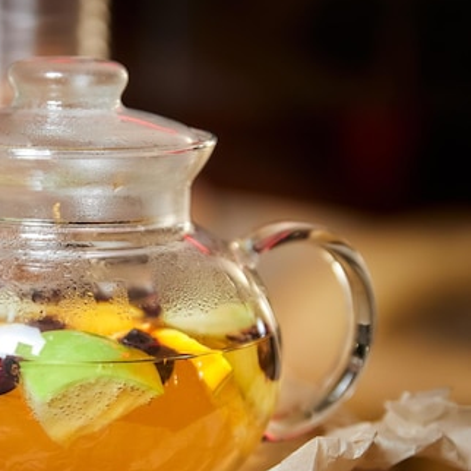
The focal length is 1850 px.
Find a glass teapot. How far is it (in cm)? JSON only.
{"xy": [81, 303], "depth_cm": 61.6}
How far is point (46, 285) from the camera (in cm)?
62.0
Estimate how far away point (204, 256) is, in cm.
65.2
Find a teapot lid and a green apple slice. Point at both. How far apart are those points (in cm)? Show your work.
Teapot lid: pixel (69, 113), depth ≈ 65.1 cm
Green apple slice: pixel (85, 383), depth ≈ 60.2 cm
Offset across the image ≈ 9.2 cm
Depth offset = 65.1 − 60.2 = 4.9 cm
Distance = √(offset across the image² + depth offset²) = √(9.2² + 4.9²) = 10.4 cm
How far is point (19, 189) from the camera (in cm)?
63.8
